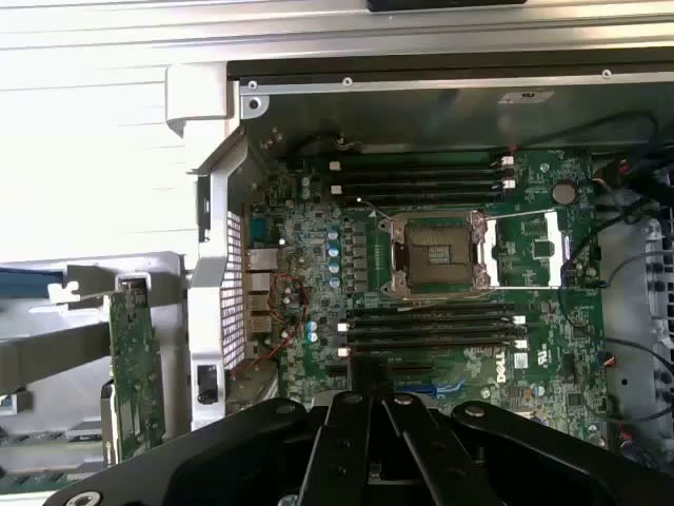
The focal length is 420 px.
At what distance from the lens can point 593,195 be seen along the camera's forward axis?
0.36 metres

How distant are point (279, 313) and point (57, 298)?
0.17 metres

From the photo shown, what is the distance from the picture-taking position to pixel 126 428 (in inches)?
12.13

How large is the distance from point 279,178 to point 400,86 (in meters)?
0.17

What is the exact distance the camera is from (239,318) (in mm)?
317

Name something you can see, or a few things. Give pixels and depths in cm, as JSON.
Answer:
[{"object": "socket", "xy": [440, 253], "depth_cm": 36.5}, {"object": "expansion card", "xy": [136, 368], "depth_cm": 32.5}, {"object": "motherboard", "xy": [536, 359], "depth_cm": 36.0}]

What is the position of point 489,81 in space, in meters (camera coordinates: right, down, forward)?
(0.082, -0.094, 0.220)

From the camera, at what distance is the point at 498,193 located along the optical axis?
363mm

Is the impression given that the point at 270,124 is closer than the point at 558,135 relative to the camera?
Yes

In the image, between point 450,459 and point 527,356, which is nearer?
point 450,459

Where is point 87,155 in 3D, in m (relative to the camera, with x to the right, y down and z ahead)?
(-0.243, -0.100, 0.401)

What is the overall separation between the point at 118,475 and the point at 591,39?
1.616ft

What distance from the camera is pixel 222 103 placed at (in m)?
0.22

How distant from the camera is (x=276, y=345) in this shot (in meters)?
0.36

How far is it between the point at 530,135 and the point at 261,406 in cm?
31.7

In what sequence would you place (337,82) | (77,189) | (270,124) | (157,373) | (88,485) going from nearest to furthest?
(88,485), (337,82), (270,124), (157,373), (77,189)

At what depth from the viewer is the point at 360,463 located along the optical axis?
0.261ft

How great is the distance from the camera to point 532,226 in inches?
14.42
